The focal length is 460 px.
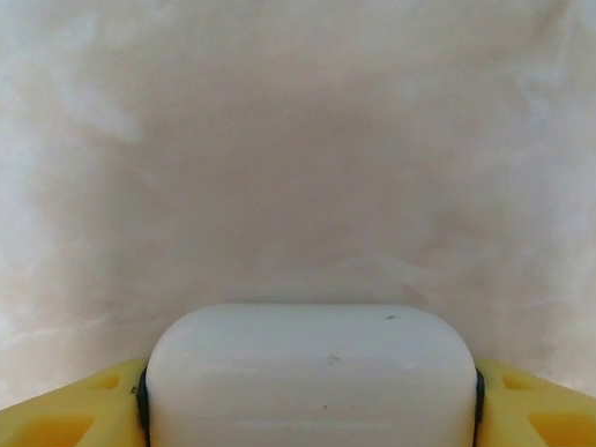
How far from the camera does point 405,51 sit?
0.085m

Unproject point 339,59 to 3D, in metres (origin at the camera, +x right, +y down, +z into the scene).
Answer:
(0.008, -0.031, 0.086)

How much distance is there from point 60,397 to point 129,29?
67mm

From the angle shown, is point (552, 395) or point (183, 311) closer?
point (552, 395)

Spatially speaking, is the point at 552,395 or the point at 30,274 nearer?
the point at 552,395

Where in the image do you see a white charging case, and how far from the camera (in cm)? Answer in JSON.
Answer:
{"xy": [308, 396], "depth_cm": 7.4}

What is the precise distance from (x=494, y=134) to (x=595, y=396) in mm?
60

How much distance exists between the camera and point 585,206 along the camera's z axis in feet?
0.290

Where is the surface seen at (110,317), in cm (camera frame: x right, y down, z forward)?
(-3.9, 1.9, 9.5)

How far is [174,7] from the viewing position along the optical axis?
8.5 centimetres

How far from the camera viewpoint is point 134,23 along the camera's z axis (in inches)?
3.38

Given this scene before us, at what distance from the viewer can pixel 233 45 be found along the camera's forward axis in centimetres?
8.6

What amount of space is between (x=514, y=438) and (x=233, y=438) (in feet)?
0.142

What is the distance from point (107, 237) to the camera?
9.3 cm

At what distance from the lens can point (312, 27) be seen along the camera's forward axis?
8.5 centimetres

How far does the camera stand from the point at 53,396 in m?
0.078
